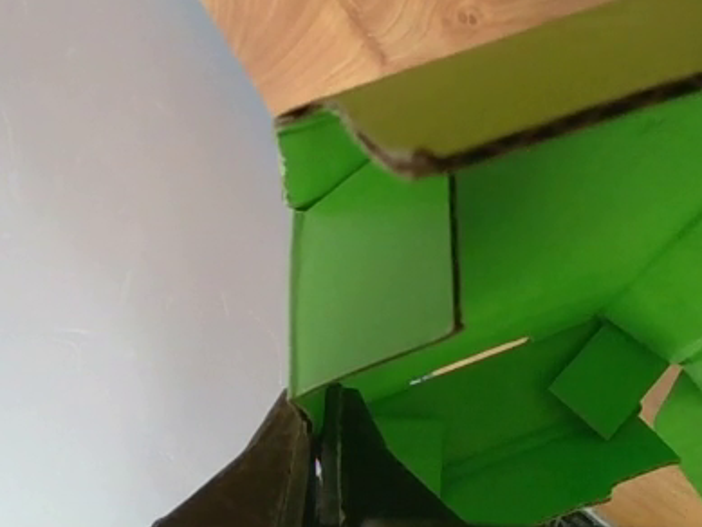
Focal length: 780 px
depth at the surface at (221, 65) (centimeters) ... 64.6
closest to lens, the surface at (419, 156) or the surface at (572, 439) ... surface at (419, 156)
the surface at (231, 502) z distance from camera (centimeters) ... 8.7
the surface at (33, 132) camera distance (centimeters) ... 62.5
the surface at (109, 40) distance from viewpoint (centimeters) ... 62.8
